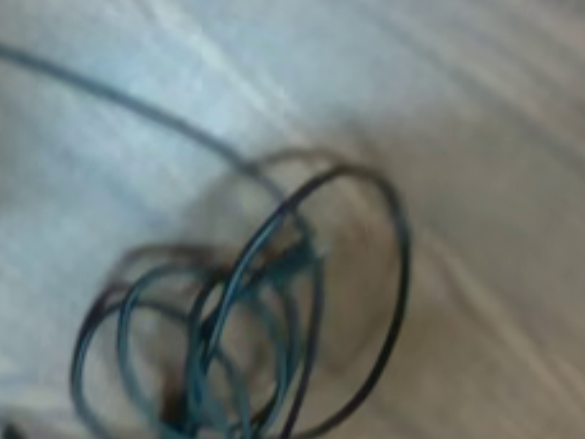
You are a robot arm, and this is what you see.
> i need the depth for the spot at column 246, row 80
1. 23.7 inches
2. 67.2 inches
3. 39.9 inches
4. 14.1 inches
4
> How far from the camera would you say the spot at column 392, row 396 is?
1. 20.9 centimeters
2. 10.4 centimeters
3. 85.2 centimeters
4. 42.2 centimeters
4
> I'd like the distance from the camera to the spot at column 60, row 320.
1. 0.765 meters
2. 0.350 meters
2
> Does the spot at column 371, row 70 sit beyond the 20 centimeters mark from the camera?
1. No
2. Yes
2
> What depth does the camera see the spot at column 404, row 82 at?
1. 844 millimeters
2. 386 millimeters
2
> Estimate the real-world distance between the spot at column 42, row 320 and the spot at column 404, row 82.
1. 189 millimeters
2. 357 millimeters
1
